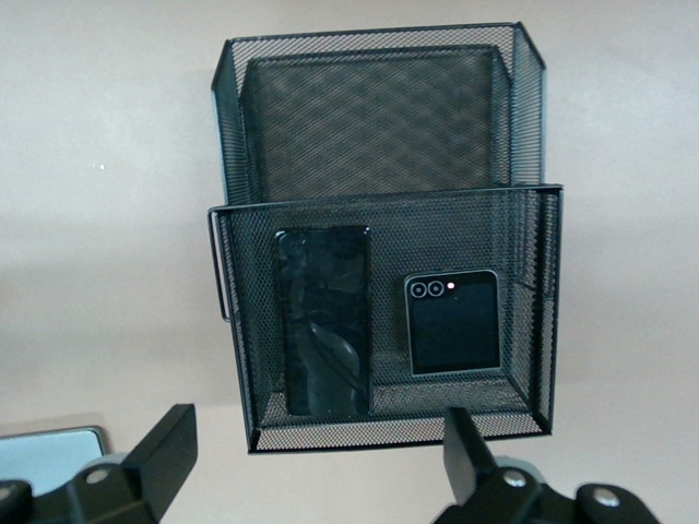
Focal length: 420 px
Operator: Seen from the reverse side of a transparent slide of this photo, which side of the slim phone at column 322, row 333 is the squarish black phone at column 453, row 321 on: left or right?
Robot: left
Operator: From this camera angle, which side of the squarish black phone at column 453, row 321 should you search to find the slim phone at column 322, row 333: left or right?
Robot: left
